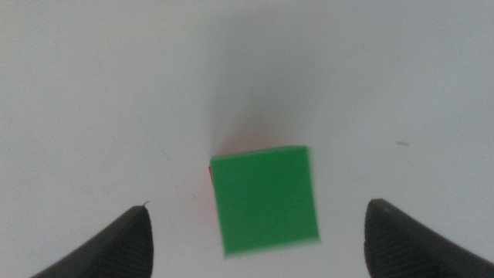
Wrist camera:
The green cube lies at roughly 7 inches from the camera.
The span of the green cube from edge to edge is 2 inches.
